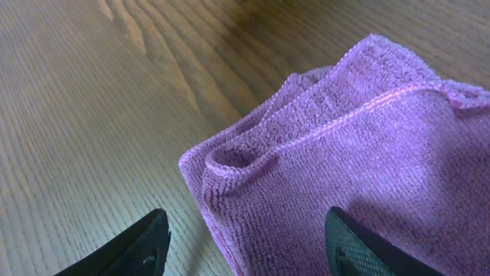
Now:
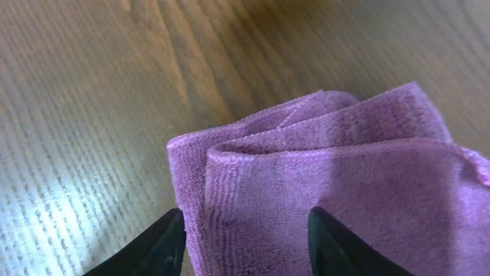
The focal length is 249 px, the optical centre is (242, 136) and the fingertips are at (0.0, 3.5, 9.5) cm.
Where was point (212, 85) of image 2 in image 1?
[215, 89]
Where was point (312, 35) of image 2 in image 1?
[297, 21]
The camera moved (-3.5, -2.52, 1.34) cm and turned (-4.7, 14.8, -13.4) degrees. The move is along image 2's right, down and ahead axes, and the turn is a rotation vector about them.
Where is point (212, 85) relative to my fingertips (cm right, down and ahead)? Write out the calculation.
Match in image 1: (215, 89)
Lens distortion: small
With the camera's turn undone = (215, 89) rotated by (4.7, -14.8, 13.4) degrees = (161, 51)
Parallax in x = 161 − 212 = -51 px
Pixels from centre = 161 − 242 = -81 px
Depth = (focal length × move right − pixels from centre × move ahead) ÷ parallax = (249 × (-3.5) − (-81) × 1.34) ÷ (-51) = (-871.5 − (-108.54)) ÷ (-51) = -762.96 ÷ (-51) = 15.0 cm
Right of the camera = (x − centre x) × depth ÷ focal length = (212 − 242) × 15.0 ÷ 249 = -1.8 cm
Down from the camera = (y − centre y) × depth ÷ focal length = (85 − 136) × 15.0 ÷ 249 = -3.1 cm
From the fingertips = (right, down, depth) − fingertips = (-1.8, -3.1, 15.0) − (0.0, 3.5, 9.5) = (-1.8, -6.6, 5.5) cm
Between the fingers? no
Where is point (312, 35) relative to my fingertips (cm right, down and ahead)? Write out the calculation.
Match in image 1: (297, 21)
Lens distortion: small
With the camera's turn undone = (297, 21) rotated by (4.7, -14.8, 13.4) degrees = (261, 9)
Parallax in x = 261 − 312 = -51 px
Pixels from centre = 261 − 242 = 19 px
Depth = (focal length × move right − pixels from centre × move ahead) ÷ parallax = (249 × (-3.5) − 19 × 1.34) ÷ (-51) = (-871.5 − 25.46) ÷ (-51) = -896.96 ÷ (-51) = 17.6 cm
Right of the camera = (x − centre x) × depth ÷ focal length = (312 − 242) × 17.6 ÷ 249 = 4.9 cm
Down from the camera = (y − centre y) × depth ÷ focal length = (35 − 136) × 17.6 ÷ 249 = -7.1 cm
From the fingertips = (right, down, depth) − fingertips = (4.9, -7.1, 17.6) − (0.0, 3.5, 9.5) = (4.9, -10.6, 8.1) cm
Between the fingers? no
